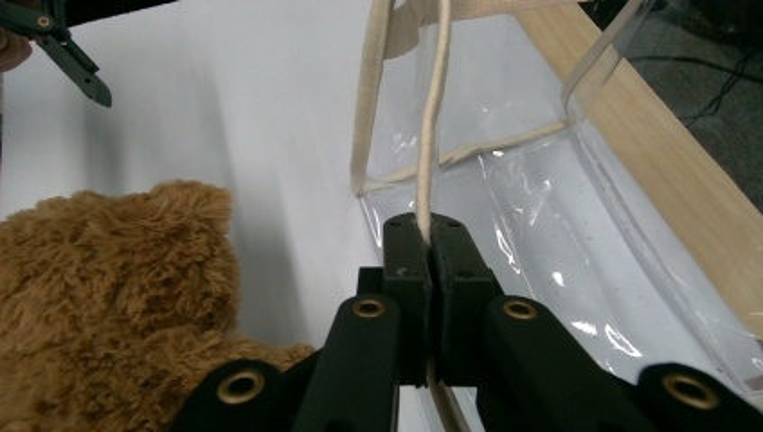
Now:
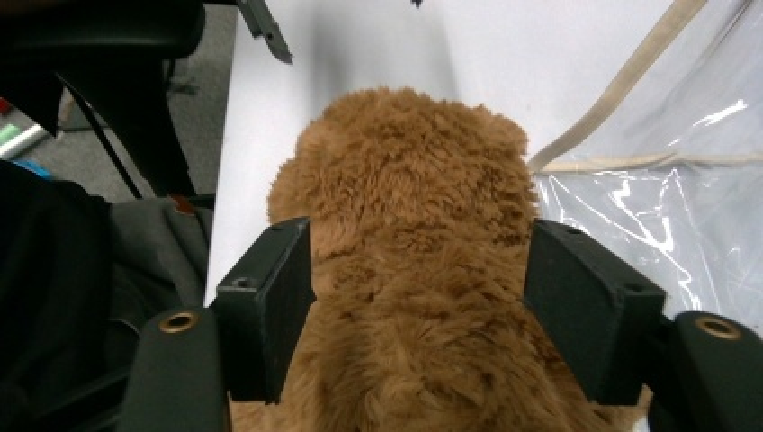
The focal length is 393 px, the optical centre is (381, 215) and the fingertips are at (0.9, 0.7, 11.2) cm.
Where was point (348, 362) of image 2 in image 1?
out of view
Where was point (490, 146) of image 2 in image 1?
[150, 236]
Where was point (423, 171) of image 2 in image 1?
[44, 295]
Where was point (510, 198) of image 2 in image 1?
[164, 284]
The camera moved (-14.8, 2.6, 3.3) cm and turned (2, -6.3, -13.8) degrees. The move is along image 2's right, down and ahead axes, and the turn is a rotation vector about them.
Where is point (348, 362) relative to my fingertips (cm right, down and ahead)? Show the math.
Match in image 1: out of view, so can't triangulate
Depth by eye ≈ 12.8 cm
Right of the camera = (x - centre x) · depth / focal length = (348 - 381) · 12.8 / 393 = -1.1 cm
Down from the camera = (y - centre y) · depth / focal length = (362 - 215) · 12.8 / 393 = 4.8 cm
Offset = (right, down, depth) - fingertips = (-1.1, 4.8, 12.8) - (0.9, 0.7, 11.2) = (-2.0, 4.1, 1.6) cm
Between the fingers? no
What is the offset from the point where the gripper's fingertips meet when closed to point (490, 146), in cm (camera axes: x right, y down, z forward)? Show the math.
Match in image 1: (150, 236)
Lens distortion: small
Corrected for the turn = (150, 236) rotated by (-2, 6.3, 13.8) degrees = (204, 200)
Disparity in x = 204 - 490 = -286 px
Pixels from centre = 204 - 381 = -177 px
Depth = (focal length · move right - pixels from centre · move ahead) / disparity = (393 · (-14.8) - (-177) · 3.3) / (-286) = (-5816.4 - (-584.1)) / (-286) = -5232.3 / (-286) = 18.3 cm
Right of the camera = (x - centre x) · depth / focal length = (490 - 381) · 18.3 / 393 = 5.1 cm
Down from the camera = (y - centre y) · depth / focal length = (146 - 215) · 18.3 / 393 = -3.2 cm
Offset = (right, down, depth) - fingertips = (5.1, -3.2, 18.3) - (0.9, 0.7, 11.2) = (4.2, -3.9, 7.1) cm
Between the fingers? no
